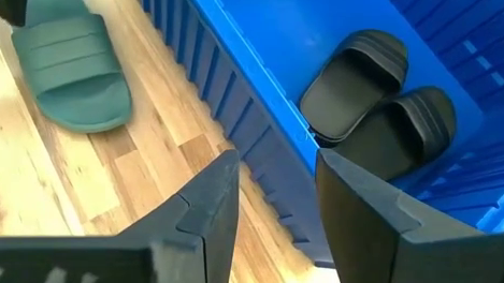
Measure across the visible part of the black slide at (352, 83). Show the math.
Actual size ~ 9.2 cm
Opposite edges: (331, 58), (373, 107)
Size in pixels = sqrt((373 - 331)**2 + (107 - 58)**2) = 65 px
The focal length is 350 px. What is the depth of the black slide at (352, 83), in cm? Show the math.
Depth = focal length * actual size / size in pixels = 350 * 9.2 / 65 = 49.5 cm
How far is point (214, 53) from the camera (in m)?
0.351
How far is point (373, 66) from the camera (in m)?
0.510
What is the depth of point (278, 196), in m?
0.396
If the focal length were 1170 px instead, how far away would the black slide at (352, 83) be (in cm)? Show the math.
Depth = focal length * actual size / size in pixels = 1170 * 9.2 / 65 = 165.6 cm
